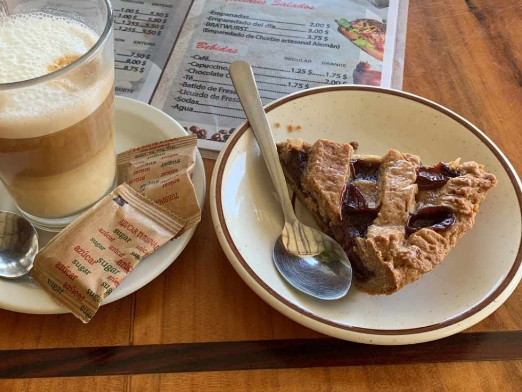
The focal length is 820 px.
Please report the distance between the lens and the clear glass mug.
14.2 in

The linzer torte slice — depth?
15.4 in

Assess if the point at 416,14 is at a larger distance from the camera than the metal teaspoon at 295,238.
Yes

